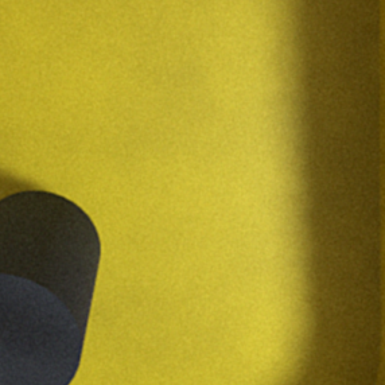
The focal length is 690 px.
How far is the cylinder @ (15, 304) from me, looking through this camera? Roughly is fine. Tell me briefly. Answer: The distance between the lens and the cylinder @ (15, 304) is 7 in.
How far is the bin @ (194, 156) from me, looking through this camera? Roughly is fine. Tell me briefly. Answer: The distance between the lens and the bin @ (194, 156) is 9 in.
How far is the spot at pixel (221, 210) from me, looking through this camera? Roughly is fine. Tell me briefly. Answer: The distance between the lens and the spot at pixel (221, 210) is 9 in.
How far is the spot at pixel (268, 302) from me, looking through this camera? Roughly is fine. Tell me briefly. Answer: The distance between the lens and the spot at pixel (268, 302) is 9 in.
How far is the spot at pixel (119, 115) from me, looking through this camera? Roughly is fine. Tell me briefly. Answer: The distance between the lens and the spot at pixel (119, 115) is 8 in.
How far is the spot at pixel (170, 306) from me, looking through this camera? Roughly is fine. Tell me briefly. Answer: The distance between the lens and the spot at pixel (170, 306) is 9 in.
the depth at the spot at pixel (47, 198)? Roughly is fine. Tell me briefly. Answer: Measured from the camera, the spot at pixel (47, 198) is 9 in away.
Give the depth of the spot at pixel (209, 276) relative to the camera. Roughly is fine. Tell me briefly. Answer: The spot at pixel (209, 276) sits 9 in from the camera.
